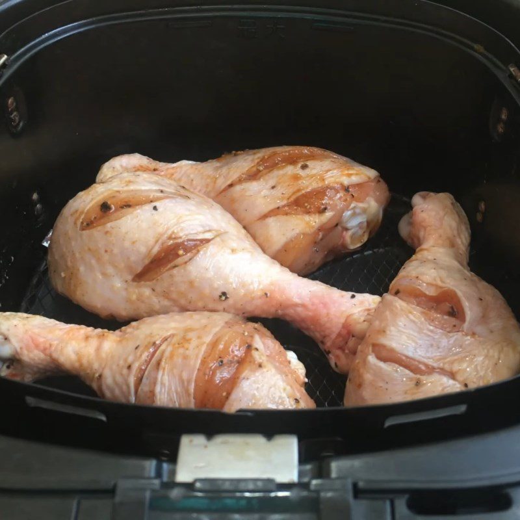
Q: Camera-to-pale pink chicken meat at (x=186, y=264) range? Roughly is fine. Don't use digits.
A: three hundred fifty-two millimetres
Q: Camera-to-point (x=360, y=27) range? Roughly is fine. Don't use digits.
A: three hundred seventy-nine millimetres
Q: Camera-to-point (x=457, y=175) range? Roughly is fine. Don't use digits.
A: four hundred two millimetres
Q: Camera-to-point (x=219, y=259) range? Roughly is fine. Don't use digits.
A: three hundred fifty-five millimetres
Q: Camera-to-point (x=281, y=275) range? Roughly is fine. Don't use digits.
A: three hundred sixty millimetres
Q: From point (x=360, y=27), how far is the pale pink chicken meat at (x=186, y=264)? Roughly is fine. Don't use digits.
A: one hundred twenty-seven millimetres
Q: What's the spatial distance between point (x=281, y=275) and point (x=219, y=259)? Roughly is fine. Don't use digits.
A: twenty-six millimetres
